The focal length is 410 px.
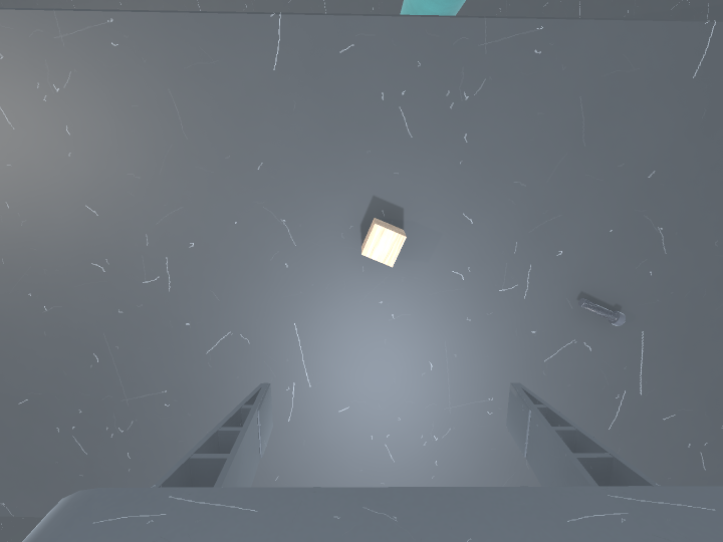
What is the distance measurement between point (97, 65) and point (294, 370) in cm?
37.1

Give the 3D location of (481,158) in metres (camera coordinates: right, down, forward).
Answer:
(0.120, -0.113, 0.408)

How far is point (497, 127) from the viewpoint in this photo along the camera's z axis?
39.9cm

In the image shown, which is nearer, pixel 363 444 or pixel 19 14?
pixel 19 14

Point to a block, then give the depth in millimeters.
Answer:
(383, 242), 401 millimeters

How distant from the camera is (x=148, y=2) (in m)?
1.112

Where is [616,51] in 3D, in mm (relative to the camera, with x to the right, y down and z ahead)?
(237, -204, 378)

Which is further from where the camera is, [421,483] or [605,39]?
[421,483]

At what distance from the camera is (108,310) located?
18.26 inches

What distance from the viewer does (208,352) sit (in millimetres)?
478

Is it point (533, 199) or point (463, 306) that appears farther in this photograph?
point (463, 306)

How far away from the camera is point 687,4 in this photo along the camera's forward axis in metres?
1.096

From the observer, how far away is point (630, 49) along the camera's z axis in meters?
0.377

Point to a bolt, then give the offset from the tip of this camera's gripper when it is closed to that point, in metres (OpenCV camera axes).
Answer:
[604, 312], offset (0.255, 0.001, 0.309)

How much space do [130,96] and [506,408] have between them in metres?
0.534

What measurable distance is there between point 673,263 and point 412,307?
0.284 metres

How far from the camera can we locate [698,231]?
1.402ft

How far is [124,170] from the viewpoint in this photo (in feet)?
1.366

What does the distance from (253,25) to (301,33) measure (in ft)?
0.147
